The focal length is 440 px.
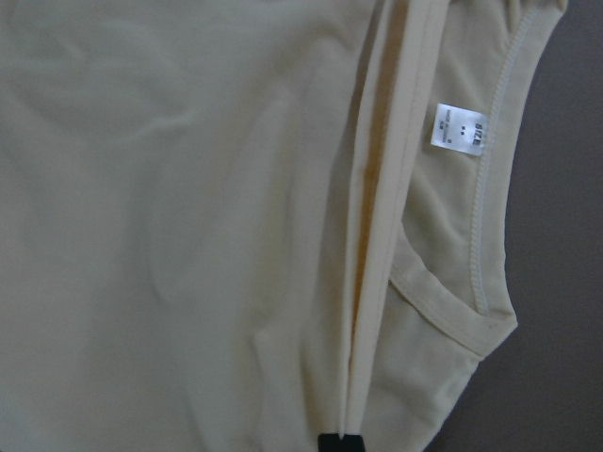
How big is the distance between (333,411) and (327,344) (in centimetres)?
2.7

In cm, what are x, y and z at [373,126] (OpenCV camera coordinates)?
(3.3, -4.5, 20.0)

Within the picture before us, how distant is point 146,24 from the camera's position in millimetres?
196

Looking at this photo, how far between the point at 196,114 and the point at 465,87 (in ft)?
0.417

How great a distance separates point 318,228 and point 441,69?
0.320 ft

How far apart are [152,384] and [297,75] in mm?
151

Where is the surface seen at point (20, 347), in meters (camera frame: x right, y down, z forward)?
(-0.118, 0.052, 0.182)

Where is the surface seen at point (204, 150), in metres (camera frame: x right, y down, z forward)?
(-0.043, -0.032, 0.190)

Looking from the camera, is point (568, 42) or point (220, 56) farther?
point (568, 42)

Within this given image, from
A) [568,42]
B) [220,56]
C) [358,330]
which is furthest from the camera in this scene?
[568,42]

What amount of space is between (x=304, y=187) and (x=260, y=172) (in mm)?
21

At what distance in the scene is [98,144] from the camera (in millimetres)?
187

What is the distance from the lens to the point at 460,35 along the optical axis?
0.211 meters

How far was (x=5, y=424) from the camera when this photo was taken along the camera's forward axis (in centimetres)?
17.7

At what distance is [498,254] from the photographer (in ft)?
0.668

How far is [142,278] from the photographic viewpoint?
187 millimetres

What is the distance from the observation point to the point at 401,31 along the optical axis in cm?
20.6

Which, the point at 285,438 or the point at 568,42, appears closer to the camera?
the point at 285,438

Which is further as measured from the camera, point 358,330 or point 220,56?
point 220,56

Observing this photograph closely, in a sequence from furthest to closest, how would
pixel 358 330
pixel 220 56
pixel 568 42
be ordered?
pixel 568 42 > pixel 220 56 > pixel 358 330

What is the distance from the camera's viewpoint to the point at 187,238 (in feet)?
0.618

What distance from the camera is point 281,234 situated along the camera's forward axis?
194 mm

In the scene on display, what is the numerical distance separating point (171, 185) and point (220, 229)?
0.028 metres
